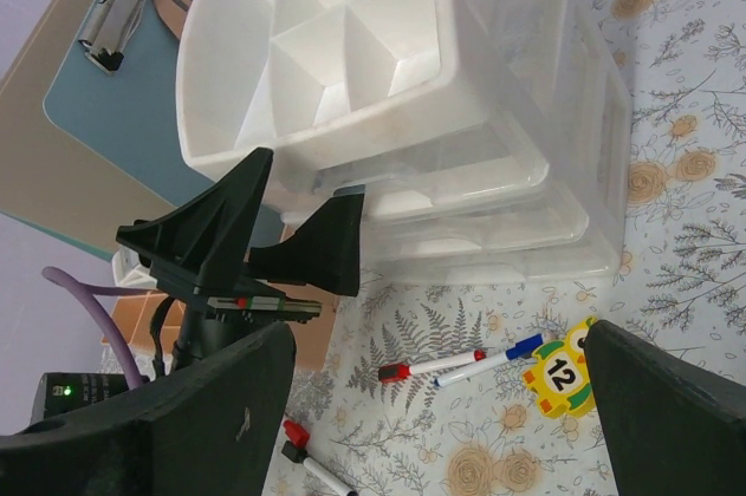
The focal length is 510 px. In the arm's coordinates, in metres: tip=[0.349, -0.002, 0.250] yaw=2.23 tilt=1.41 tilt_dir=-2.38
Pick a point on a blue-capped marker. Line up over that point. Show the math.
Blue-capped marker: pixel (526, 346)
Going straight down, the gripper lands at: (656, 449)
Gap right in the image ≈ -0.078 m
Gap up in the image ≈ 0.082 m
Image right, in the arm's axes = (cos(yaw), sin(yaw)) = (cos(2.23), sin(2.23)) = (-0.612, 0.790)
Image up, in the arm's axes = (-sin(yaw), cos(yaw)) = (-0.790, -0.612)
Move = gap right · image right + gap up · image up = -0.078 · (-0.612, 0.790) + 0.082 · (-0.790, -0.612) = (-0.017, -0.112) m
Goal = tip + move = (0.349, -0.002) + (-0.017, -0.112) = (0.332, -0.114) m
Distance to move = √((-0.017)² + (-0.112)²) = 0.113 m
Lined up before moving (within 0.02 m)? 0.113 ≥ 0.02, so no
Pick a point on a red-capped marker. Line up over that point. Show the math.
Red-capped marker: pixel (394, 372)
Going straight down, the gripper lands at: (656, 449)
Gap right in the image ≈ -0.207 m
Gap up in the image ≈ 0.084 m
Image right, in the arm's axes = (cos(yaw), sin(yaw)) = (cos(2.23), sin(2.23)) = (-0.612, 0.790)
Image up, in the arm's axes = (-sin(yaw), cos(yaw)) = (-0.790, -0.612)
Move = gap right · image right + gap up · image up = -0.207 · (-0.612, 0.790) + 0.084 · (-0.790, -0.612) = (0.060, -0.215) m
Goal = tip + move = (0.349, -0.002) + (0.060, -0.215) = (0.409, -0.217) m
Distance to move = √(0.060² + (-0.215)²) = 0.223 m
Lined up before moving (within 0.02 m)? 0.223 ≥ 0.02, so no
